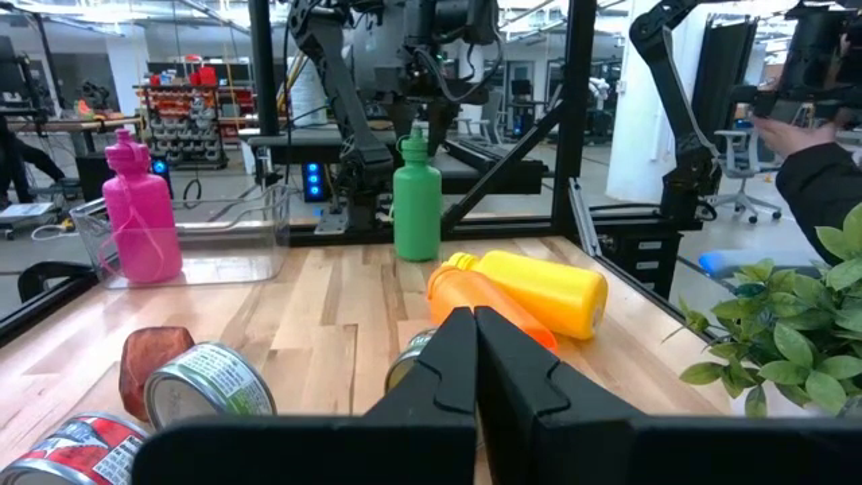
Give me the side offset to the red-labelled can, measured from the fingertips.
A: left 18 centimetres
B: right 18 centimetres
A

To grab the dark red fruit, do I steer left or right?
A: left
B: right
A

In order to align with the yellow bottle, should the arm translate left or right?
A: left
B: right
B

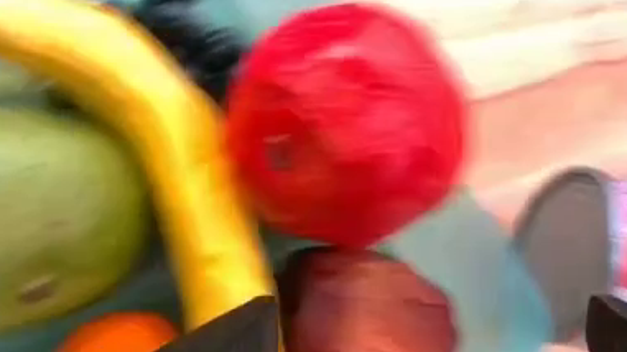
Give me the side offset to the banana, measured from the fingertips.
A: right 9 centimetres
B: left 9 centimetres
B

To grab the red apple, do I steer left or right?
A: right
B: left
B

